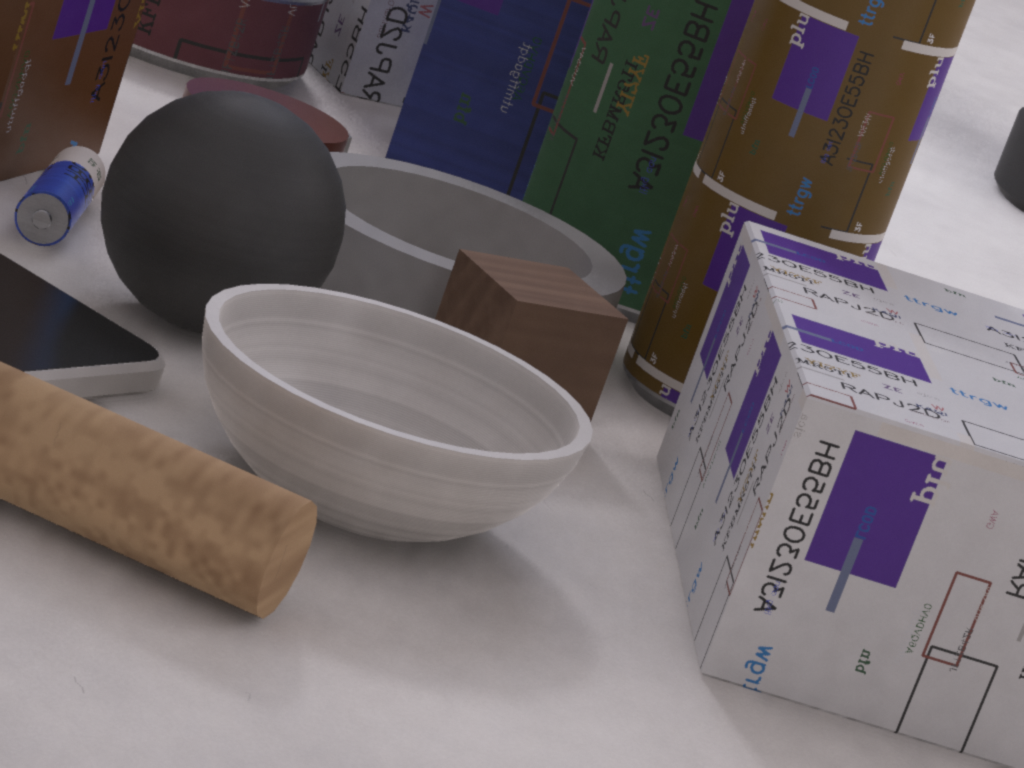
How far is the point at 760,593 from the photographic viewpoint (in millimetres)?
664

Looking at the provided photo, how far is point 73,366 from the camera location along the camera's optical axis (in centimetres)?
69.4

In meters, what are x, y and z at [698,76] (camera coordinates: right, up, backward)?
(0.052, 0.085, -0.880)

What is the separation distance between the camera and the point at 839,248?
81.5 centimetres

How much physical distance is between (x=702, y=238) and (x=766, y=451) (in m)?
0.16

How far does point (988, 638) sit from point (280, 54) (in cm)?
41.3

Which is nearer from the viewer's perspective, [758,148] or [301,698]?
[301,698]

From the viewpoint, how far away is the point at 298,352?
0.72 metres

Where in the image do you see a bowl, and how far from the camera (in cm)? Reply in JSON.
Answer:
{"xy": [394, 392], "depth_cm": 72.7}

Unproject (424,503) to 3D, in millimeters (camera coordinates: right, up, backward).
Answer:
(-18, -25, -659)

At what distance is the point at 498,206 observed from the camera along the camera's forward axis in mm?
886

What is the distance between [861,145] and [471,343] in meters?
0.14

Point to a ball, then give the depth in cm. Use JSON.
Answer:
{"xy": [220, 203], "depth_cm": 73.6}

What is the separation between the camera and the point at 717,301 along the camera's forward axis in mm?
779

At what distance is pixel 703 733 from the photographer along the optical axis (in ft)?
2.10

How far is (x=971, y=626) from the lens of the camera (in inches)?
26.30

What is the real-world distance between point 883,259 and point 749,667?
43.2 centimetres

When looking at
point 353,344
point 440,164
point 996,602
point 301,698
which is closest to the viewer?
point 301,698

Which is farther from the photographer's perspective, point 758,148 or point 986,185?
point 986,185
